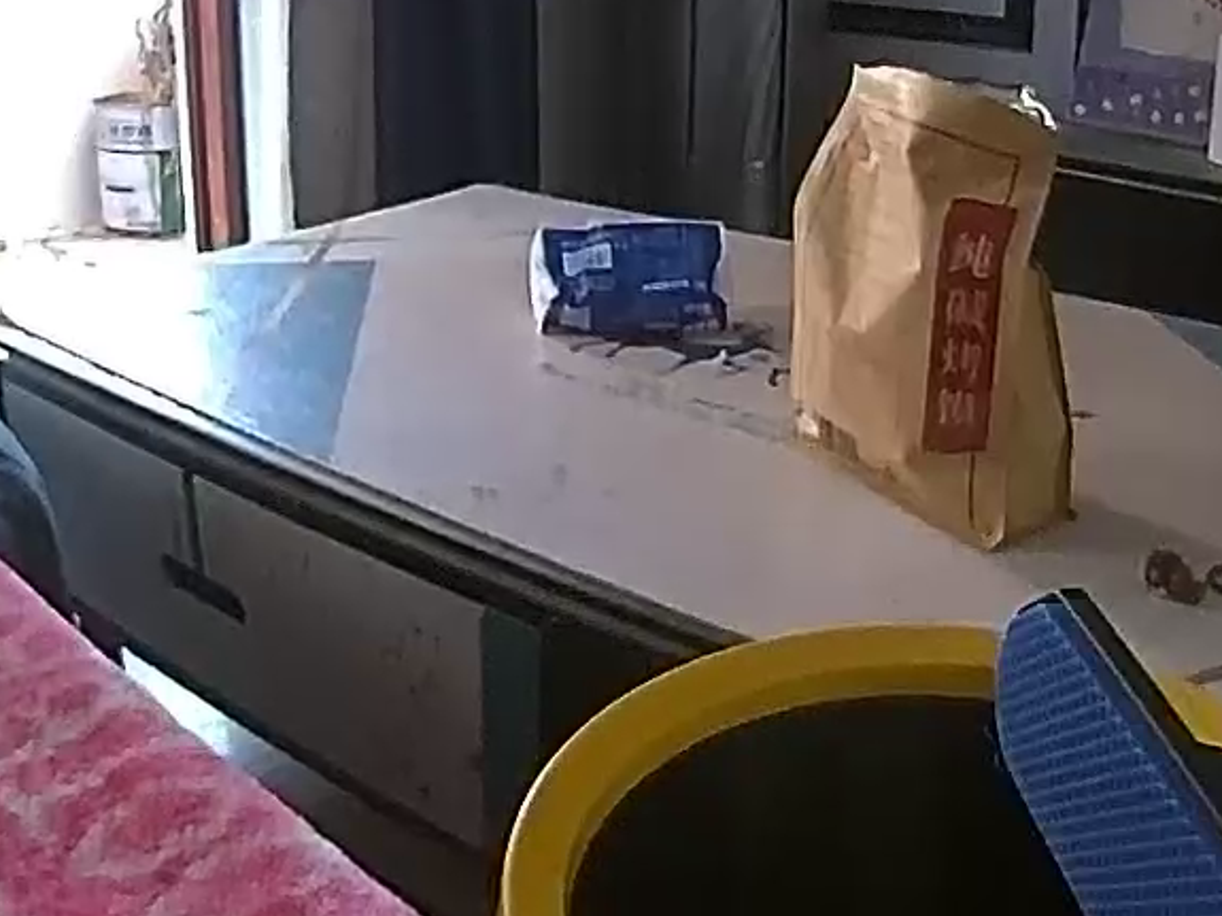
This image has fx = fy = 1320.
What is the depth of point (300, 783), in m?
1.032
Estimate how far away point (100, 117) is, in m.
3.162
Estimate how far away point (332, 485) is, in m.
0.824
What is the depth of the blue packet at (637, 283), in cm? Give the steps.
Physical size ≈ 15.2 cm
Opposite edges: (536, 283), (719, 283)
Size in the image = 719 − 536 = 183 px
Distance from the camera = focal length × physical size / size in the image = 1320 × 15.2 / 183 = 109.6 cm
